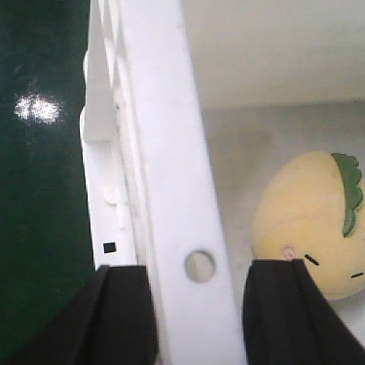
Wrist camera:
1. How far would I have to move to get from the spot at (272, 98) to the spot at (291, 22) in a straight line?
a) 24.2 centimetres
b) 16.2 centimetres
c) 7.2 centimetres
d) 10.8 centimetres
d) 10.8 centimetres
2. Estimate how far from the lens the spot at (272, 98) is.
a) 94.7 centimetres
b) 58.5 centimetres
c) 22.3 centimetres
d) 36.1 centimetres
d) 36.1 centimetres
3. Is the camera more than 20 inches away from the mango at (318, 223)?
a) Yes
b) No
b) No
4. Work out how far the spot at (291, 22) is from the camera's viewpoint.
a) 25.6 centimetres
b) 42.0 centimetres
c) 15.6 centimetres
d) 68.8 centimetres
a) 25.6 centimetres
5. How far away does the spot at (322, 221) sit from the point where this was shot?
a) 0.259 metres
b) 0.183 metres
a) 0.259 metres
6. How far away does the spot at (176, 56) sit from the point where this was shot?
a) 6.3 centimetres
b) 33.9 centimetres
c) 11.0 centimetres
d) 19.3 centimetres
c) 11.0 centimetres
